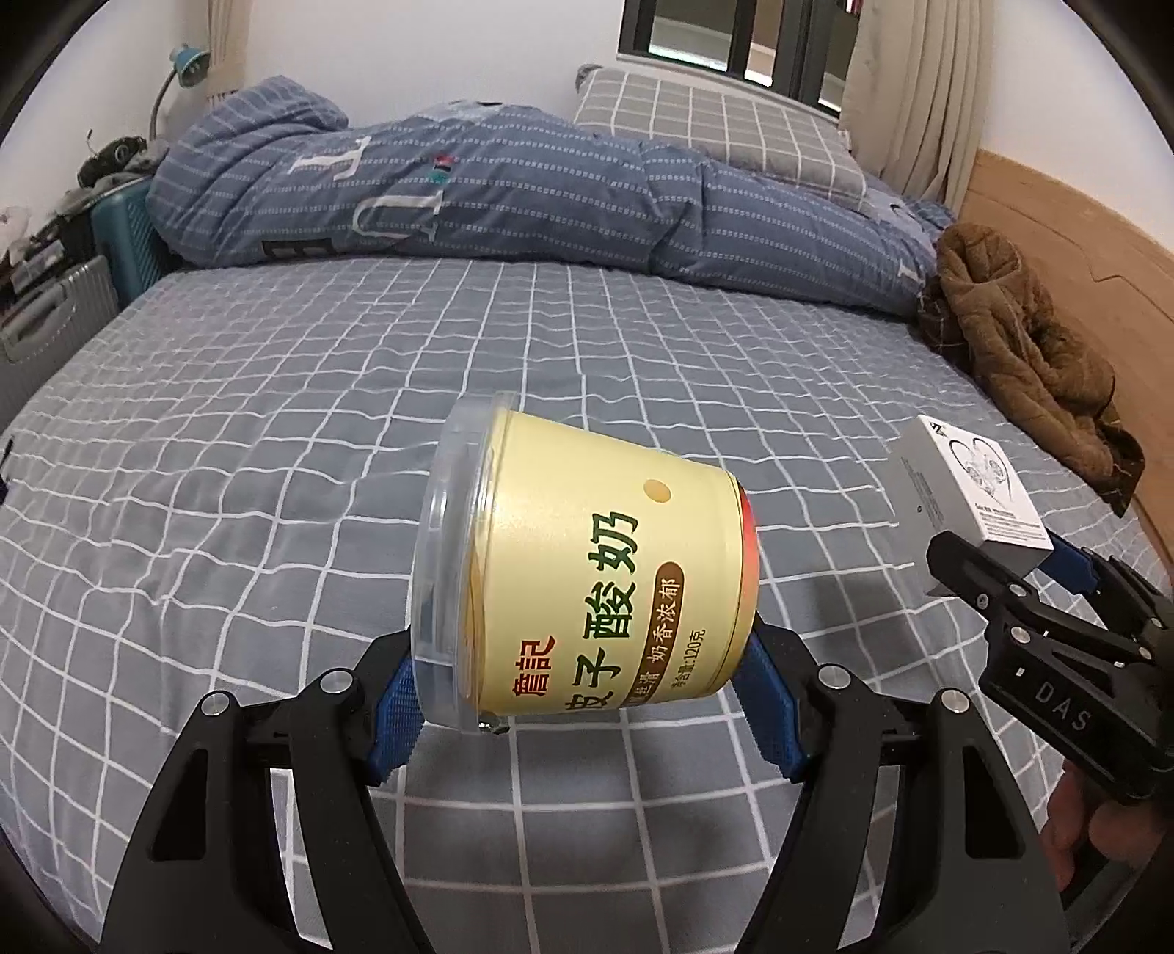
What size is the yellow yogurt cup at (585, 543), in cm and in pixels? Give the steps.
Real size ~ 6.0 cm
Edge pixels: (585, 431), (585, 709)
Size in the image = 709 - 431 = 278 px
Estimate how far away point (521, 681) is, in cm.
7.9
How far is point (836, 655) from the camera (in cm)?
20.7
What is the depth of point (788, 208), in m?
0.591
